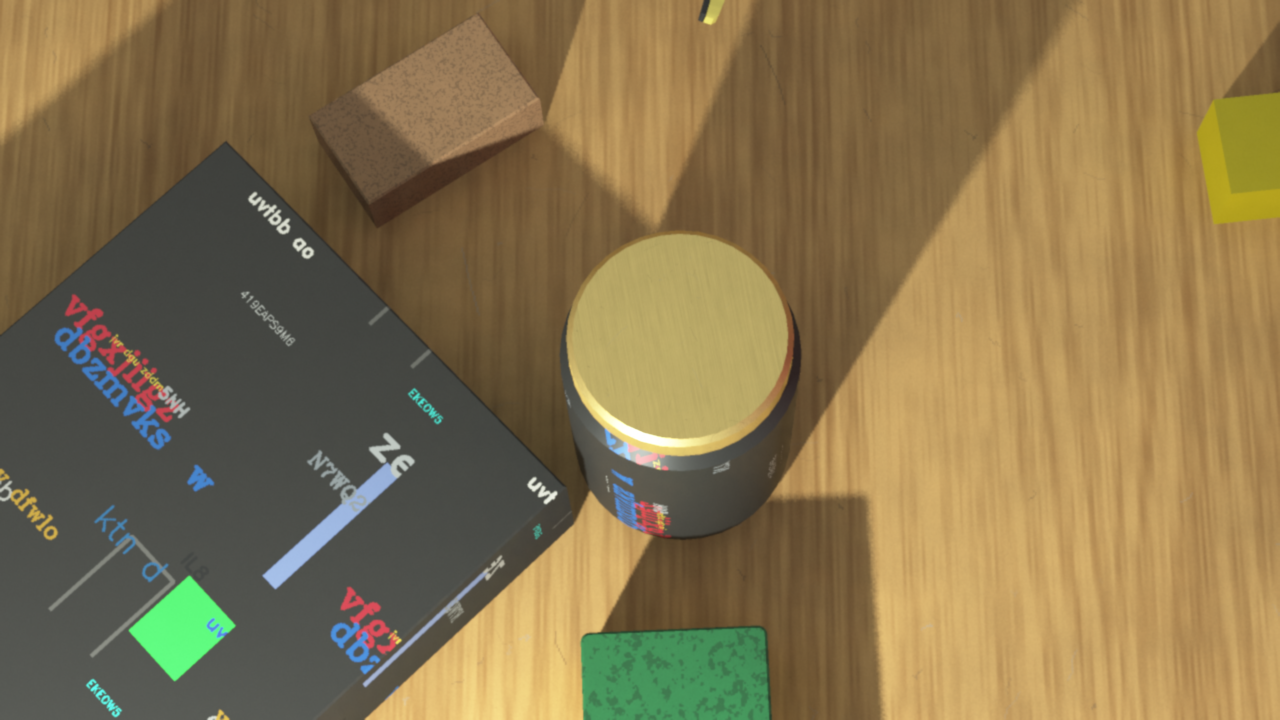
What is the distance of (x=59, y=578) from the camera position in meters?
0.843

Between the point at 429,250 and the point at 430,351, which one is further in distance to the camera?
the point at 429,250

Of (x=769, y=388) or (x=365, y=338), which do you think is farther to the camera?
(x=365, y=338)

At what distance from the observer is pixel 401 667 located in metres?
0.865

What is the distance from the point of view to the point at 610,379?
31.02 inches

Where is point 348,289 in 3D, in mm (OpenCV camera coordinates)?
(-104, -25, 872)

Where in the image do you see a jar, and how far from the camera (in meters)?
(681, 383), 0.787 meters

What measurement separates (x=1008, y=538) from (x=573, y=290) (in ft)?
0.616

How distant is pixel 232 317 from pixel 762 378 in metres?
0.203

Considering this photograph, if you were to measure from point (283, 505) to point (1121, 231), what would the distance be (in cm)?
33.4

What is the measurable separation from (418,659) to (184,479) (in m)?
0.106

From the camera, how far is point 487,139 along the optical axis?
929 millimetres

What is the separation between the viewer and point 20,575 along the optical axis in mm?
844

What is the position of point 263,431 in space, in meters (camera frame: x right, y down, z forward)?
(-0.132, 0.025, 0.857)

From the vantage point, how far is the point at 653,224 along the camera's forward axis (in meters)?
0.938

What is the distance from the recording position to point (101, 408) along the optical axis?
2.825 ft

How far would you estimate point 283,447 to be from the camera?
85.5cm
